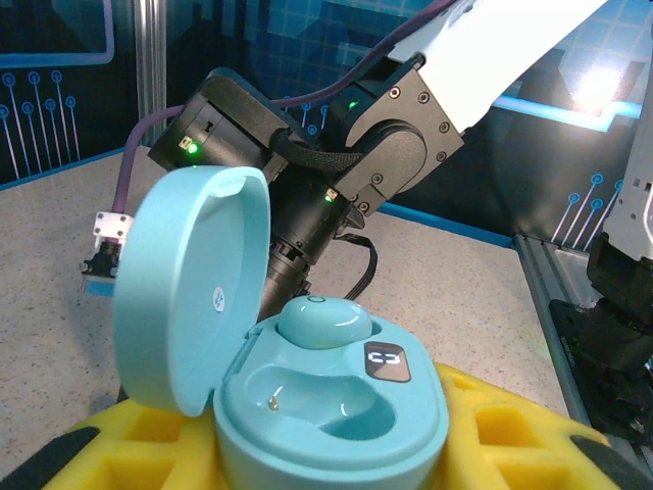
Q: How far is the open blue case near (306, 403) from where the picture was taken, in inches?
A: 2.6 in
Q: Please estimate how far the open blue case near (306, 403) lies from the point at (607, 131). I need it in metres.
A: 0.718 m
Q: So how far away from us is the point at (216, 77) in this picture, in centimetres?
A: 20.8 cm
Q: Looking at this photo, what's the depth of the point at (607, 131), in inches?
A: 23.7 in
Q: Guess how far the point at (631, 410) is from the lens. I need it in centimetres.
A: 36.1 cm
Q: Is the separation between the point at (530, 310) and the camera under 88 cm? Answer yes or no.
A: yes
